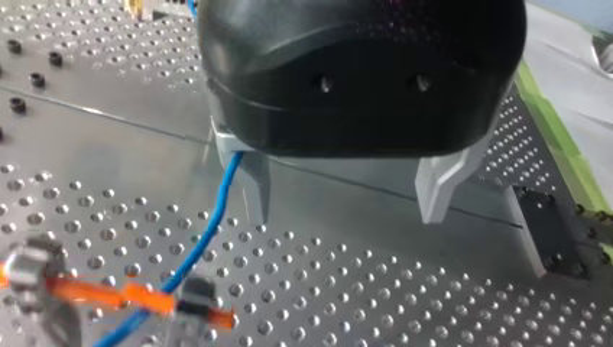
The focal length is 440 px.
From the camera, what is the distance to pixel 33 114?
30.2 cm

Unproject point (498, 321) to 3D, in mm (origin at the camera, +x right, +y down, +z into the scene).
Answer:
(133, 96, 314)

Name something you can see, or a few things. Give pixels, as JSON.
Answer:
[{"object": "blurred orange clip", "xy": [130, 297]}]

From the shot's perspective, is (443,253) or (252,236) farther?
(443,253)

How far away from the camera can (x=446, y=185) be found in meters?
0.16

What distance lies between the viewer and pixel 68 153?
0.29 m

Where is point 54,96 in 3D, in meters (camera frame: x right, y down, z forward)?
(-0.187, -0.066, 0.320)

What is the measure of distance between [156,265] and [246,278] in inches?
2.10

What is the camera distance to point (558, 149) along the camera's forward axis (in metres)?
0.53

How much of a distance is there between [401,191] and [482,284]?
9.6 centimetres

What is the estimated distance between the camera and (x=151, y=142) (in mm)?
322

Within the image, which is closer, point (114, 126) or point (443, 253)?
point (114, 126)

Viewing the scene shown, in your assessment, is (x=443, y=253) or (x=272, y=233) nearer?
(x=272, y=233)

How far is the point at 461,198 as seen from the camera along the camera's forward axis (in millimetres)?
397

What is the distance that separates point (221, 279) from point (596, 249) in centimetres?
35.3

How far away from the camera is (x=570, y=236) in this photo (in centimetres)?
40.9

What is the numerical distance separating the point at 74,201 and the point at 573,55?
861 millimetres

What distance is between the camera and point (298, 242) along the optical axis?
1.001ft
